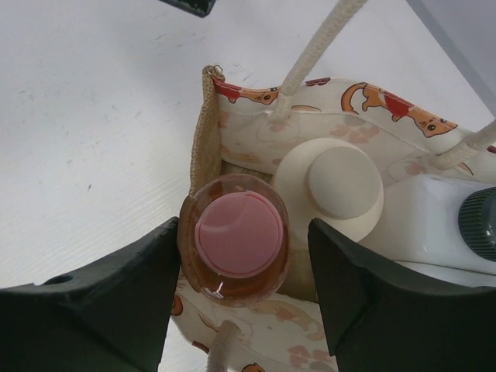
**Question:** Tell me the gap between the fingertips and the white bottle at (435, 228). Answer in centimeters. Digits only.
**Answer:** 9.2

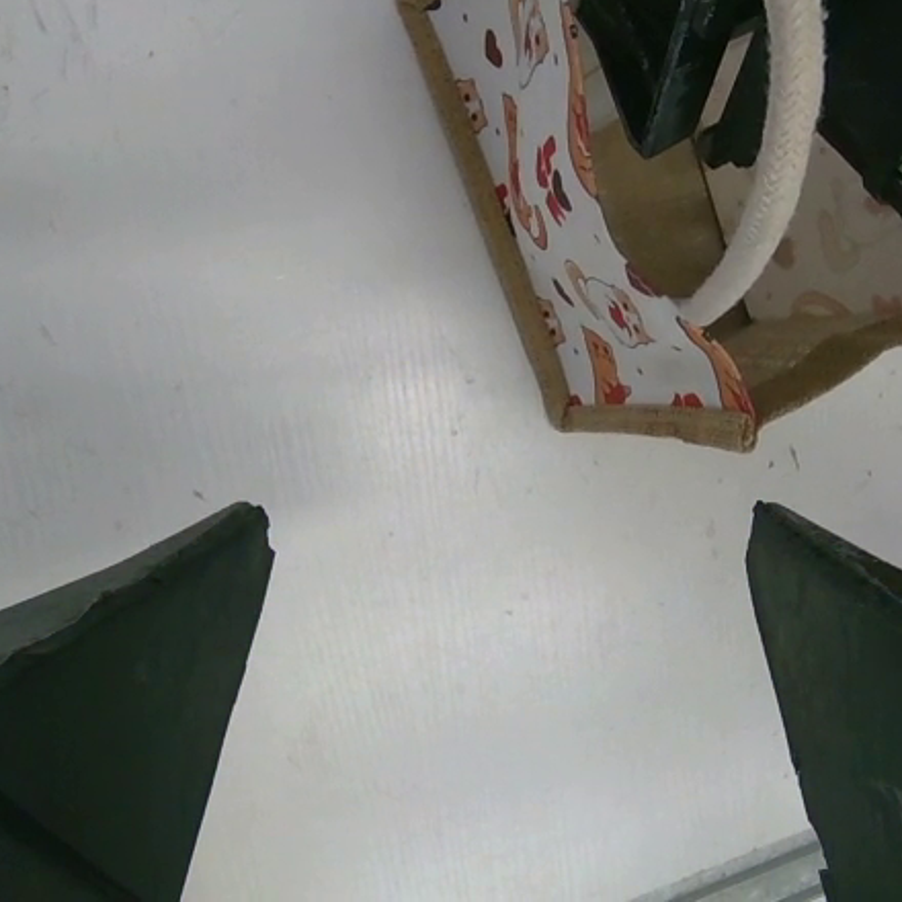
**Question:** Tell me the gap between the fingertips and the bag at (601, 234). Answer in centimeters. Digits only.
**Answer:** 13.4

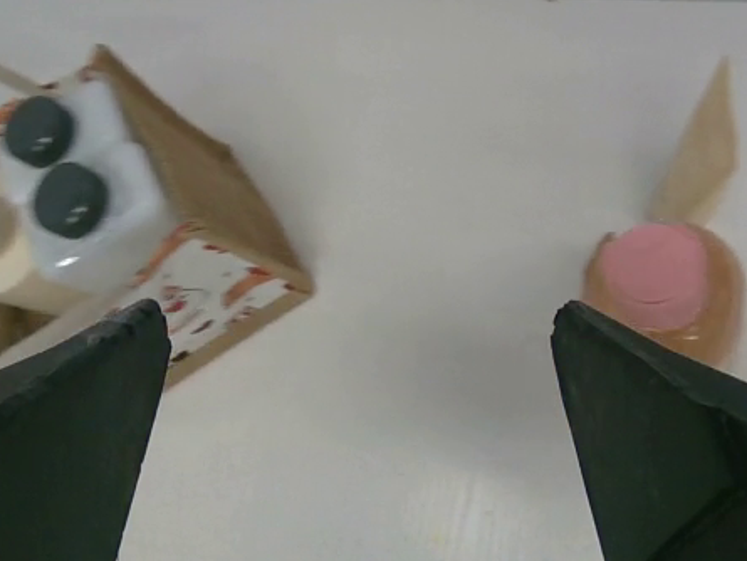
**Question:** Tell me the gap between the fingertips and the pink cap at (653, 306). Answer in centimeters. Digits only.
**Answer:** 17.3

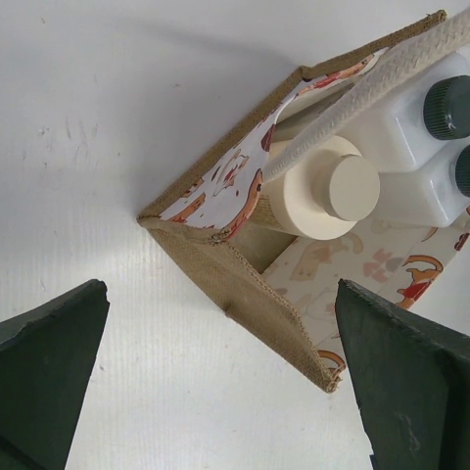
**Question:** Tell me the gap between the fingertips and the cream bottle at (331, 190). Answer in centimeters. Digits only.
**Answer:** 10.5

